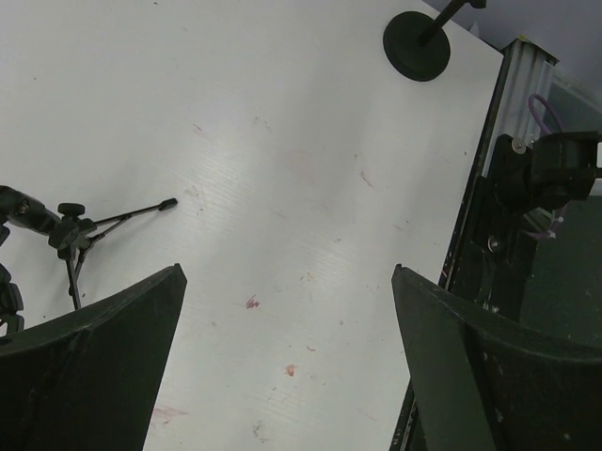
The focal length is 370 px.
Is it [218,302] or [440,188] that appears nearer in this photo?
[218,302]

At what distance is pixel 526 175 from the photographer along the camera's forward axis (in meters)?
0.516

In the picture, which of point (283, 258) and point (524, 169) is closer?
point (283, 258)

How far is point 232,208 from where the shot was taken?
0.457m

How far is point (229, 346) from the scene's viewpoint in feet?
1.400

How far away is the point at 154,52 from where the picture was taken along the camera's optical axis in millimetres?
463

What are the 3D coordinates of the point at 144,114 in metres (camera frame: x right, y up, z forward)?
(-0.194, 0.141, 0.446)

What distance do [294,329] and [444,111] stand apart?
41.2cm

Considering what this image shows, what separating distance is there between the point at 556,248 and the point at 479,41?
377mm

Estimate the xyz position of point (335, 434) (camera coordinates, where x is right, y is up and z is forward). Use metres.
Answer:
(0.039, -0.249, 0.444)

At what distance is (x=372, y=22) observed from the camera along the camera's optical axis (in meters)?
0.574

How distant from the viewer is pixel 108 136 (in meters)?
0.429

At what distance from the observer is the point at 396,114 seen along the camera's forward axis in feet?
1.823

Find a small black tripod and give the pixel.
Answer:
(75, 235)

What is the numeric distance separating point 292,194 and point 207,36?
24.0 cm

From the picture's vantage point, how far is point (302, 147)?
1.639 feet

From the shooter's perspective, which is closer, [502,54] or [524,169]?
[524,169]

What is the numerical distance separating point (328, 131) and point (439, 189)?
0.626 ft
